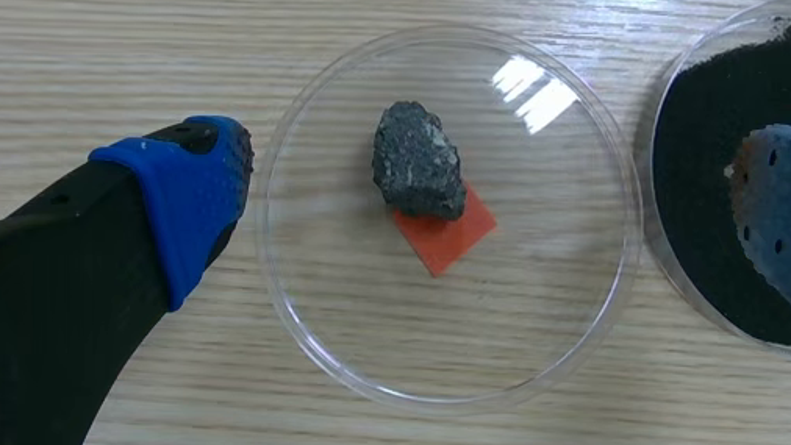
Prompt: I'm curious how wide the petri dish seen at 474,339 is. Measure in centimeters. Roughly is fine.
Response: 10

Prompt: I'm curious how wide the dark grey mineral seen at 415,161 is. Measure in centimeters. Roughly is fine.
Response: 2

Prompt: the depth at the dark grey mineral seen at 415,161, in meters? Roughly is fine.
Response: 0.14

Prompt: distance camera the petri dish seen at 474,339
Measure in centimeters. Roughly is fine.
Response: 15

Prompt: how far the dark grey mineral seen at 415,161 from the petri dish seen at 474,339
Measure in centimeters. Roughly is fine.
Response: 5

